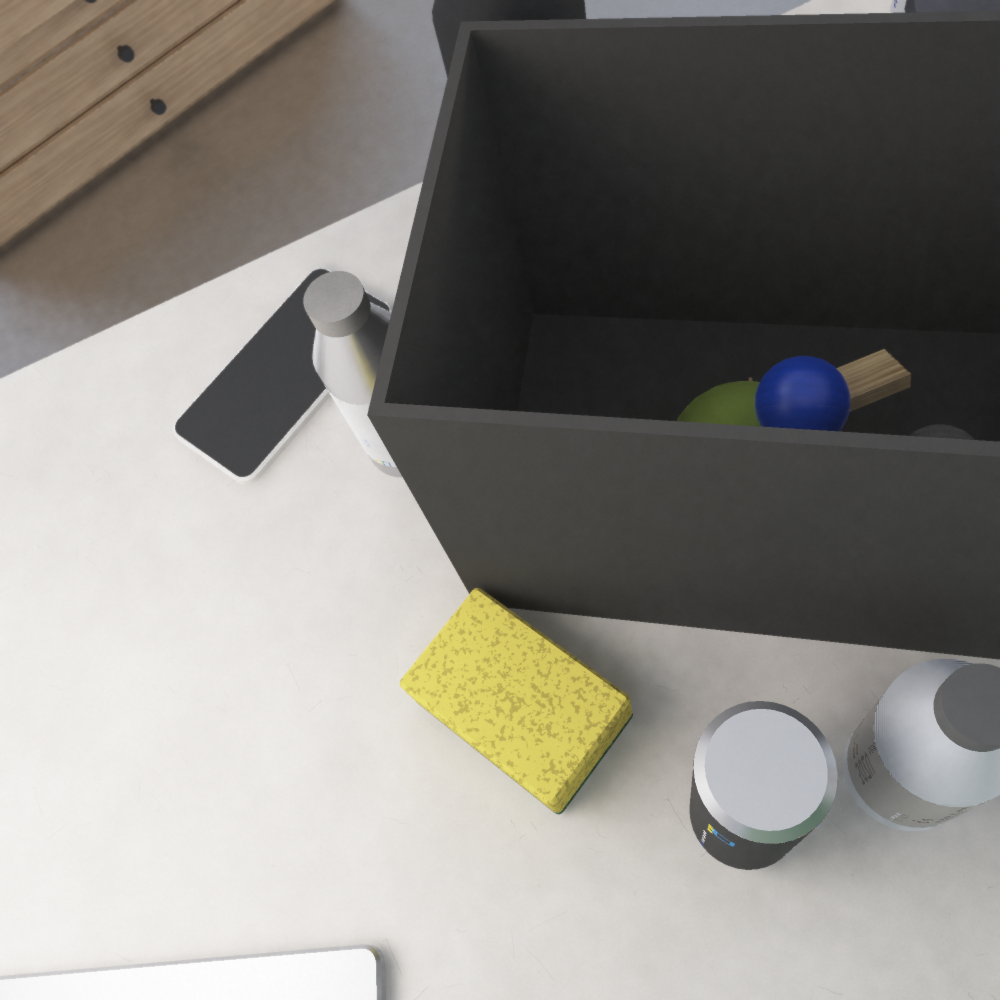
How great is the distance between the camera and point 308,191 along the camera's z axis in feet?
5.72

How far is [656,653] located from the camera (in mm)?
536

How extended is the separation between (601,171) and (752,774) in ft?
1.00

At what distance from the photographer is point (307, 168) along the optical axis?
176.6cm

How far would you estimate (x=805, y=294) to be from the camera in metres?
0.57

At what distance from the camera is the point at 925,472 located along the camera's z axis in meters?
0.34

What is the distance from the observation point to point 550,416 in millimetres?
354

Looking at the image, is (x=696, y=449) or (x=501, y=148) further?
(x=501, y=148)

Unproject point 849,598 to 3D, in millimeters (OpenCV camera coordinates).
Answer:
(161, 46, 461)

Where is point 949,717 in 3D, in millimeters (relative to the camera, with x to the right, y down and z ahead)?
(163, 79, 363)

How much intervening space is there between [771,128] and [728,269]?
4.25 inches

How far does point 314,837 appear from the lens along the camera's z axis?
1.721ft

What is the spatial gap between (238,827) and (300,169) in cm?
146.6

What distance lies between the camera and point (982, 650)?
49.8cm

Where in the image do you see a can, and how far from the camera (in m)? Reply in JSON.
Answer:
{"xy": [759, 783], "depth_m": 0.374}

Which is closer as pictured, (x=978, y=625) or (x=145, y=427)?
(x=978, y=625)

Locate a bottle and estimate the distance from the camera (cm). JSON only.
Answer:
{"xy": [928, 746], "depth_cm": 38.4}

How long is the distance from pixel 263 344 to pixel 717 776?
0.42 m

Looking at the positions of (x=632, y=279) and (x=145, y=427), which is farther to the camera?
(x=145, y=427)
